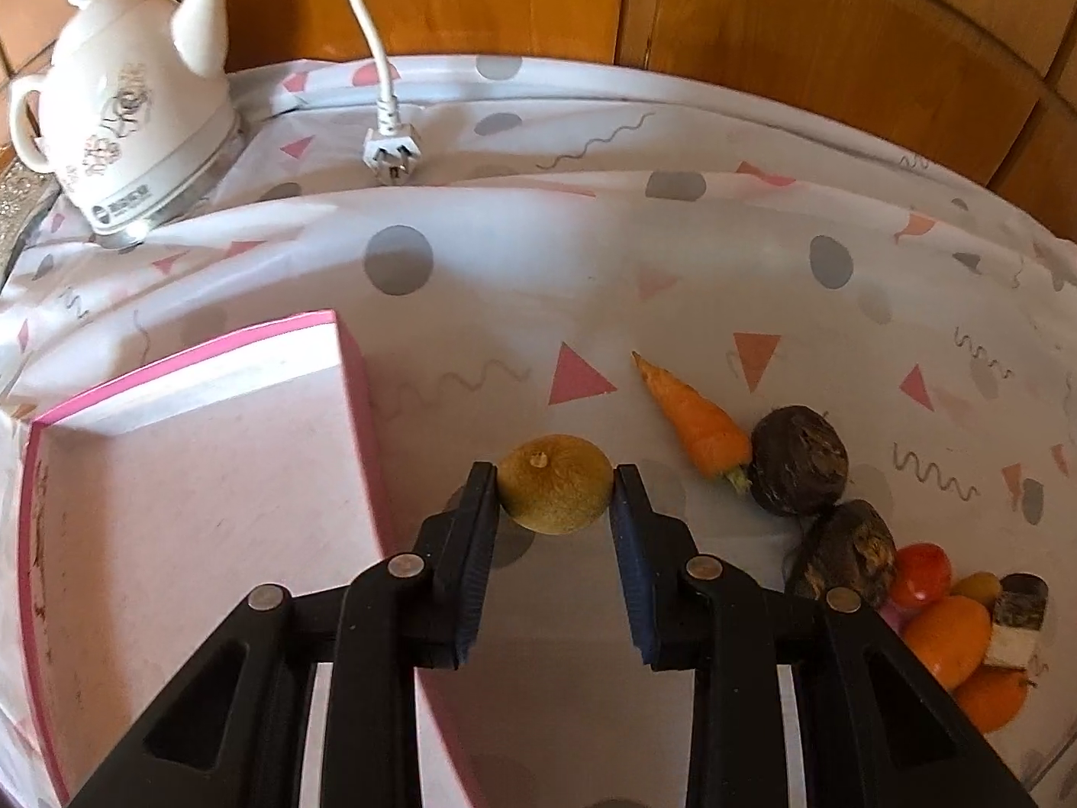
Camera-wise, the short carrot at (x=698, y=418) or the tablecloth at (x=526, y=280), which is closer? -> the short carrot
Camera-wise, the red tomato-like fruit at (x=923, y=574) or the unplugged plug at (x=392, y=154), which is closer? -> the red tomato-like fruit
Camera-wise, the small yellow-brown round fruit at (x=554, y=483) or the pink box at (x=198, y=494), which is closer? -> the small yellow-brown round fruit
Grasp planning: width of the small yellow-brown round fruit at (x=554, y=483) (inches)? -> ~1.1 in
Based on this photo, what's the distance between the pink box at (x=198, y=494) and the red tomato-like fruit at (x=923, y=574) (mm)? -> ~284 mm
